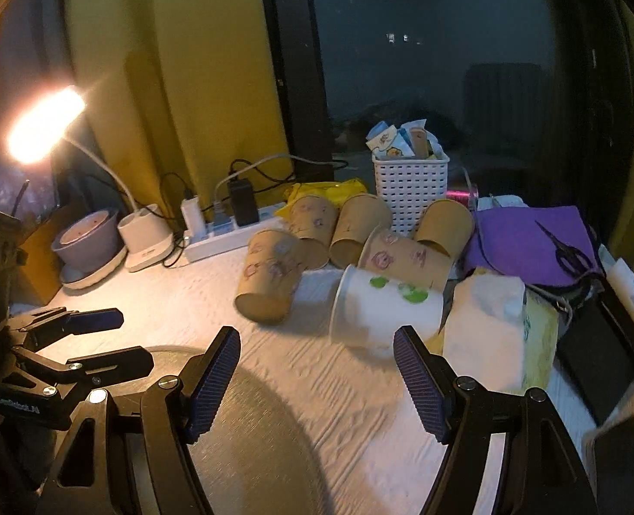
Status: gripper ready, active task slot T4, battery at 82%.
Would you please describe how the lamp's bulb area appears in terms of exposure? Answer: Very bright and overexposed
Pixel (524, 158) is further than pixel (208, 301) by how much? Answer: 4.3 in
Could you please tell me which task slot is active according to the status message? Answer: Task slot T4
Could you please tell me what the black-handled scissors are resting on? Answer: A purple cloth
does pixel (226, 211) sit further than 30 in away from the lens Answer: nope
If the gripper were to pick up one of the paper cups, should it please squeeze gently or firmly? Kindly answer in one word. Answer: Gently
